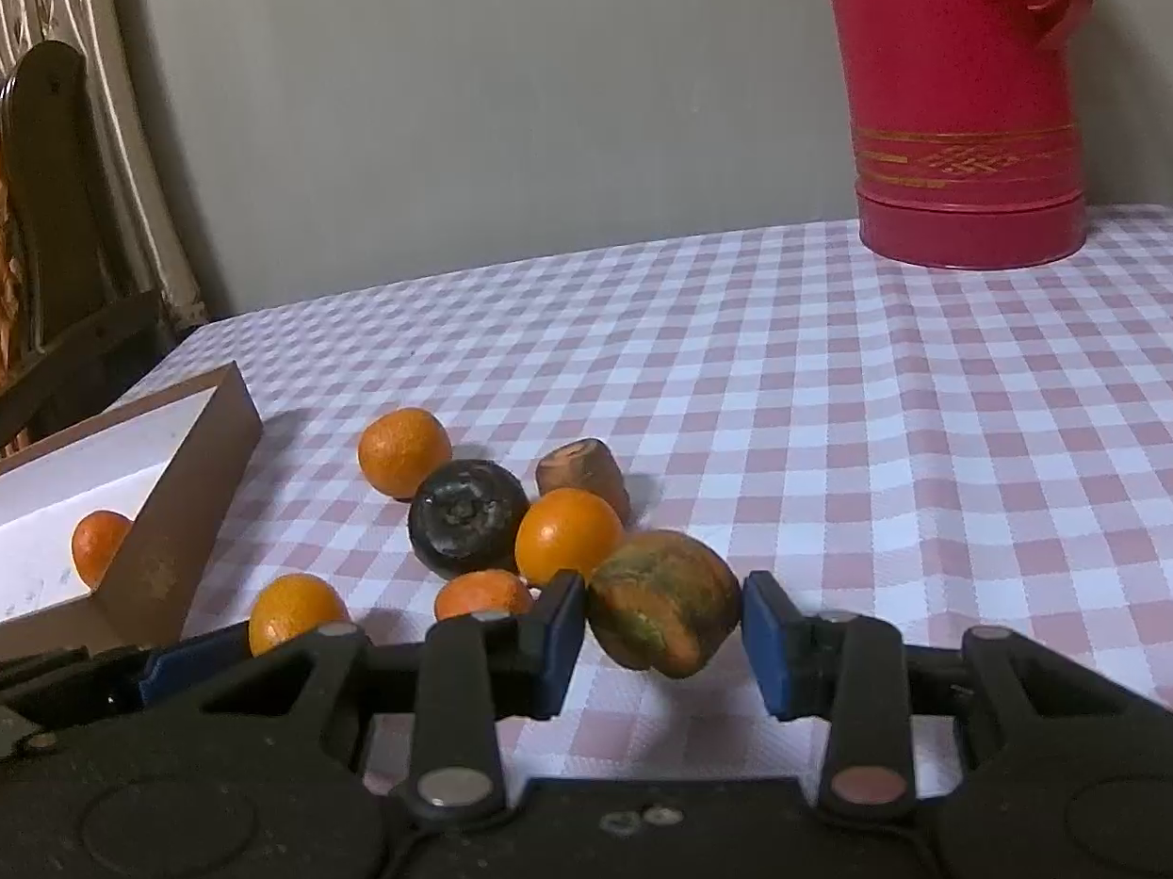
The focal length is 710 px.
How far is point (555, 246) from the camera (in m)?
0.58
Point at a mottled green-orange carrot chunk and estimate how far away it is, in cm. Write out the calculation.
Position in the image: (663, 610)
Edge pixels: (608, 655), (716, 556)
Apparent size = sqrt((716 - 608)^2 + (655 - 556)^2) = 147 px
Actual size: about 2.9 cm
Depth = focal length * actual size / apparent size = 710 * 2.9 / 147 = 14.0 cm
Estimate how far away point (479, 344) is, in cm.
41.4
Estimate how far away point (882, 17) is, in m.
0.33
